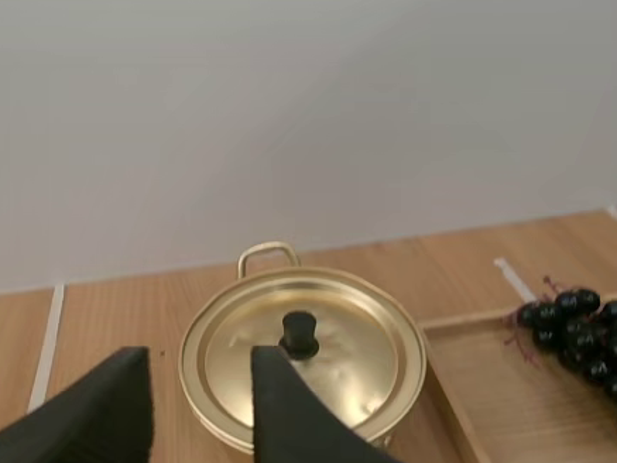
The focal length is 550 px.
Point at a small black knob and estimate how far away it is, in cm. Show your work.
Position in the image: (298, 339)
Edges: (299, 312), (299, 359)
Apparent span = 359 - 312 = 47 px
True span ≈ 3.1 cm
Depth = focal length * true span / apparent span = 550 * 3.1 / 47 = 36.3 cm
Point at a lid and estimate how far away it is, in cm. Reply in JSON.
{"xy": [352, 342], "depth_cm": 38.2}
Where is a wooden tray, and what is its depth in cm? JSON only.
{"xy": [547, 451], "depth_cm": 37.4}
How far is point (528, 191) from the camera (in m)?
0.583
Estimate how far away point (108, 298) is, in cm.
54.7
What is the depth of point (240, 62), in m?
0.462
